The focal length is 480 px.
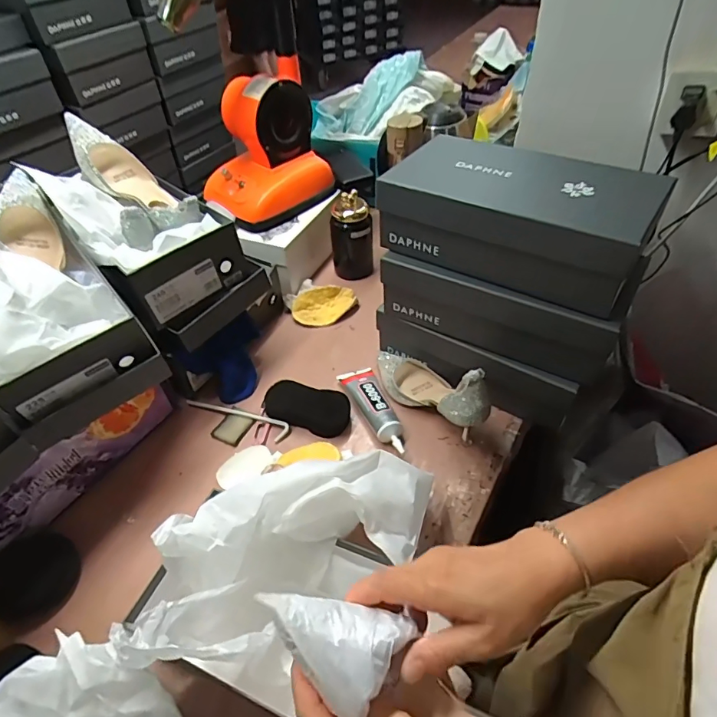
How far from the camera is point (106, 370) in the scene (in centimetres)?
52.3

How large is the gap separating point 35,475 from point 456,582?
507 millimetres

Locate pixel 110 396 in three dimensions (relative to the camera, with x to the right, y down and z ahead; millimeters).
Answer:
(-292, 44, 552)

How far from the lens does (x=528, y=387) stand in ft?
2.078

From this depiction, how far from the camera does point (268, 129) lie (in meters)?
0.817

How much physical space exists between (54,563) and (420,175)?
64.0 centimetres

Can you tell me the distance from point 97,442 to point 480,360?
1.716 feet

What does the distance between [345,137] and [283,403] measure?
63.9cm

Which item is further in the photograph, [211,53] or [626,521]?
[211,53]

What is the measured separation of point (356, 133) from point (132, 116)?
0.449 meters

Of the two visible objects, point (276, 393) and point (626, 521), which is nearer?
point (626, 521)

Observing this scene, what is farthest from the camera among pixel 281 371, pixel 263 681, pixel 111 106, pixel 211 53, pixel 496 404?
pixel 211 53

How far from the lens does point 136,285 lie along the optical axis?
0.587 metres

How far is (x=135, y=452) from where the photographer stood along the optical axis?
2.212 feet

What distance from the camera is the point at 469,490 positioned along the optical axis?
600 mm

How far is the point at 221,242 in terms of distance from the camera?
63.4 cm

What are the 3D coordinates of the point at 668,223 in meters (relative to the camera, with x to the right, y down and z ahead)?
(0.499, -0.217, 0.789)

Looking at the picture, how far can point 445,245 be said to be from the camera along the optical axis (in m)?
0.585

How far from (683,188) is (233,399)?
758 millimetres

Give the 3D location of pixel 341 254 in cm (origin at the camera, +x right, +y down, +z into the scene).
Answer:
(-3.3, -19.9, 91.7)

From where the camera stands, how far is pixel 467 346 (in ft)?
2.144

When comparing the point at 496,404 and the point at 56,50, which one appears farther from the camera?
the point at 56,50

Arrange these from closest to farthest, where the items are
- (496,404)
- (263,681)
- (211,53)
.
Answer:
1. (263,681)
2. (496,404)
3. (211,53)
